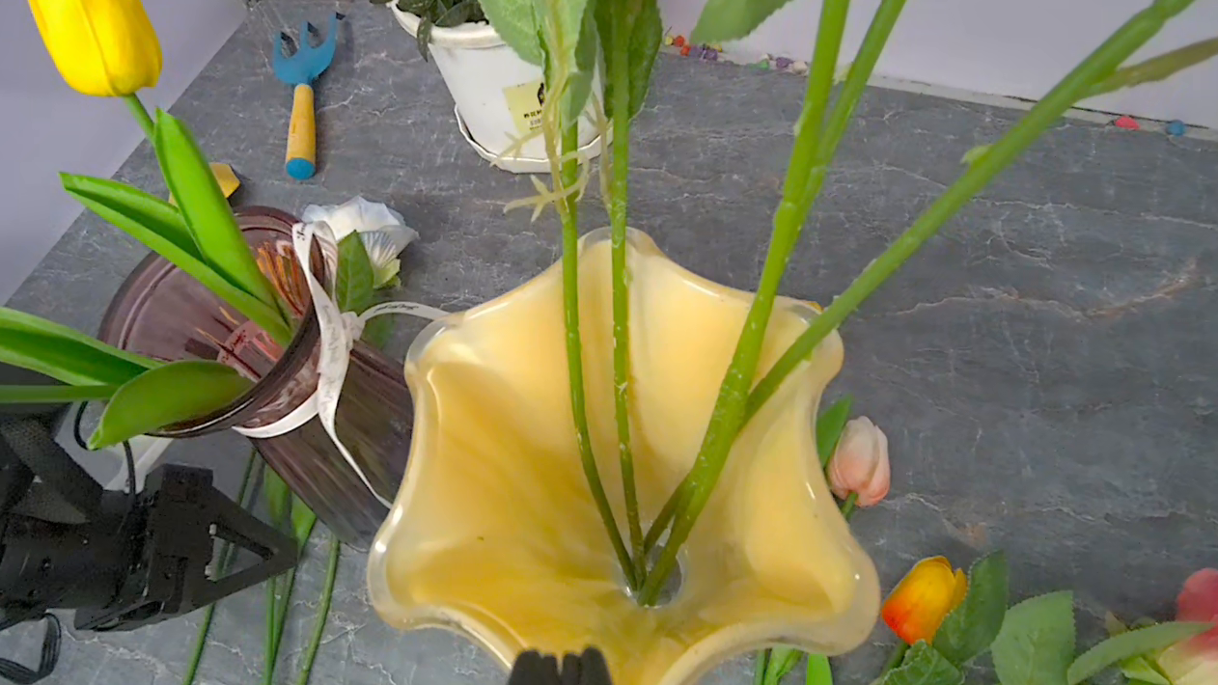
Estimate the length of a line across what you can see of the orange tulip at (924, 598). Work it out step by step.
Physical size ~ 4.2 cm
Edge pixels: (896, 634), (951, 565)
Apparent size = sqrt((951 - 896)**2 + (634 - 565)**2) = 88 px
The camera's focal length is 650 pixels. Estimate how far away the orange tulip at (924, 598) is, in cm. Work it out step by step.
Distance = focal length * physical size / apparent size = 650 * 4.2 / 88 = 31.0 cm
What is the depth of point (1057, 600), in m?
0.299
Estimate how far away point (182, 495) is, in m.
0.345
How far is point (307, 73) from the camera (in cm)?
65.8
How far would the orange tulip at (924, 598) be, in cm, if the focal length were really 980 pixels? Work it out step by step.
Distance = focal length * physical size / apparent size = 980 * 4.2 / 88 = 46.8 cm
